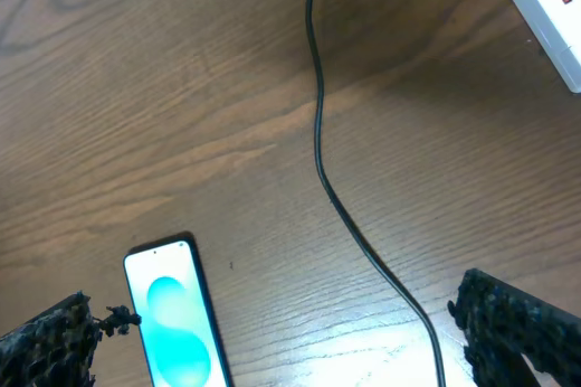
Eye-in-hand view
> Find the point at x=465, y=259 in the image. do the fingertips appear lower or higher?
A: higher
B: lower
B
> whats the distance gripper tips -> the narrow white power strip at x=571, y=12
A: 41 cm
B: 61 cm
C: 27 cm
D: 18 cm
C
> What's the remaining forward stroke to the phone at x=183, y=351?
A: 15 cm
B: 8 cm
A
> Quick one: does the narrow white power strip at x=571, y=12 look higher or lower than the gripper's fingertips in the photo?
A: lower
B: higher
B
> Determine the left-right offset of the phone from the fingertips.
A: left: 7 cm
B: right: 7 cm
A
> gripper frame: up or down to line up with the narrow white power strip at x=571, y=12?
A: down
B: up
B
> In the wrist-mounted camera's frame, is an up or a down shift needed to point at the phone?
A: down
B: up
A
